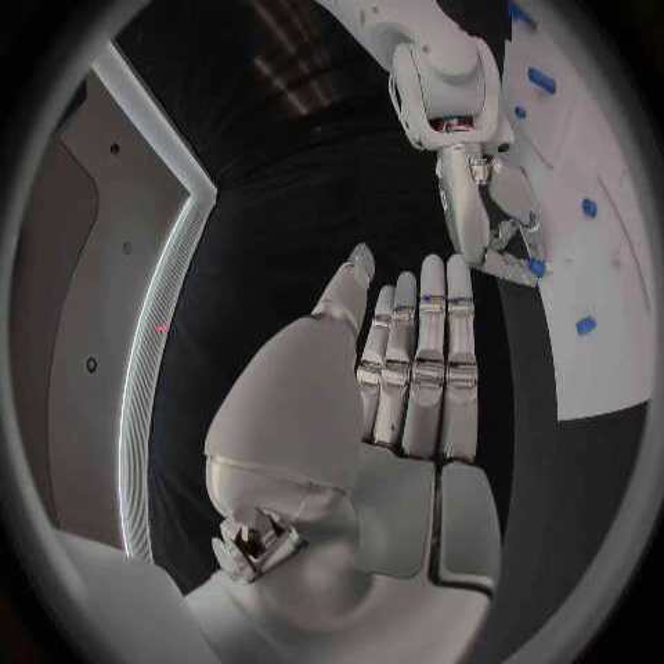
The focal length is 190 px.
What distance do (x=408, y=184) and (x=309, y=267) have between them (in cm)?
61.1

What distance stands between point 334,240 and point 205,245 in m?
1.028

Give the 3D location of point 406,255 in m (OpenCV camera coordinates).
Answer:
(0.280, -0.246, 0.700)

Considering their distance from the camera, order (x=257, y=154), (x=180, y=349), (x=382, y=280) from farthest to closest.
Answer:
1. (x=257, y=154)
2. (x=180, y=349)
3. (x=382, y=280)

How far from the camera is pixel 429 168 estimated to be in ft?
2.660

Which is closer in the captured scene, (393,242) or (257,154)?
(393,242)

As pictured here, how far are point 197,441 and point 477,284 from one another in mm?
1304

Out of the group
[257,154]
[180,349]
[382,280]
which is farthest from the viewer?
[257,154]

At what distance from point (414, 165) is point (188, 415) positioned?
63.52 inches

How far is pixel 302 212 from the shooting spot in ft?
3.079

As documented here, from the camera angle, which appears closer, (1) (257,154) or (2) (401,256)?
(2) (401,256)

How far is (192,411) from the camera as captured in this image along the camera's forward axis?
76.7cm

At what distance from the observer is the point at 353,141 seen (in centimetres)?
104.1

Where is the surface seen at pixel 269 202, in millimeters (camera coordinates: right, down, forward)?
(-424, -665, 1062)

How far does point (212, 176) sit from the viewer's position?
48.58 inches

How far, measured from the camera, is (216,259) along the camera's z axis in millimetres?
1044

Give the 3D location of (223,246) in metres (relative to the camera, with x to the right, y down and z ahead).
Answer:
(-0.730, -0.447, 1.062)

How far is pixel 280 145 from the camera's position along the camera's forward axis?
1.170m

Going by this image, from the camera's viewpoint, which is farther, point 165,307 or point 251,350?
point 165,307

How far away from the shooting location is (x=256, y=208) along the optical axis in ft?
3.561

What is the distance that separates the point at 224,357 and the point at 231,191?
1.214 metres

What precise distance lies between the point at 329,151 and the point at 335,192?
1.380 ft

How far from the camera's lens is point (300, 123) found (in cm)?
105.7
